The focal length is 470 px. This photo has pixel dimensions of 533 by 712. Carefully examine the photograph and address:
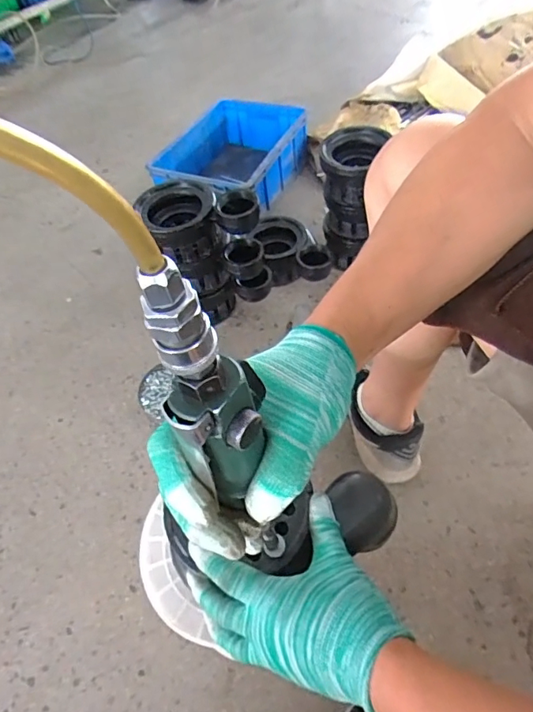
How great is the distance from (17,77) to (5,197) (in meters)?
0.885

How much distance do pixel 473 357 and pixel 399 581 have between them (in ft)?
1.075

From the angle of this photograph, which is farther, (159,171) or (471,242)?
(159,171)

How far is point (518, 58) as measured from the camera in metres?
1.141

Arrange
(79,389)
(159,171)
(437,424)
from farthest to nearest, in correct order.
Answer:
(159,171), (79,389), (437,424)

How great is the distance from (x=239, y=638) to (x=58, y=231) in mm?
1123

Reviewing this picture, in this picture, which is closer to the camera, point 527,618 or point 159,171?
point 527,618

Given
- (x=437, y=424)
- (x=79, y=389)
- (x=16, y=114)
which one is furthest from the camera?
(x=16, y=114)

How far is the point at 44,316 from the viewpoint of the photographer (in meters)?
1.022

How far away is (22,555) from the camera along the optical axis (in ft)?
2.414

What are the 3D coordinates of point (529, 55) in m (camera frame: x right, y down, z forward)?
(0.674, -0.771, 1.148)

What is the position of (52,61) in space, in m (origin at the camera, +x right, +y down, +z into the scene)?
(-0.913, -1.260, 1.905)

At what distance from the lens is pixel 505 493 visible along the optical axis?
0.731 meters

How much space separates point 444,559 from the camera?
2.247 ft

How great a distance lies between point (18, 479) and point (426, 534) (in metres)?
0.658

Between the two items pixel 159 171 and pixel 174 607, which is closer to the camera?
pixel 174 607

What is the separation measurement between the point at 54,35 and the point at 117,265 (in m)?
1.571

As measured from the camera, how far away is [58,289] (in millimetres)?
1073

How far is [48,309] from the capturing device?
3.400 ft

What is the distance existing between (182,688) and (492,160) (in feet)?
2.231

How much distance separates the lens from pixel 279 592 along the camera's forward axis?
1.247 feet

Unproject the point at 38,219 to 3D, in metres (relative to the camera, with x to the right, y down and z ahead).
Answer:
(-0.618, -0.373, 1.244)

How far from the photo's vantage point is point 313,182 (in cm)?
125.9
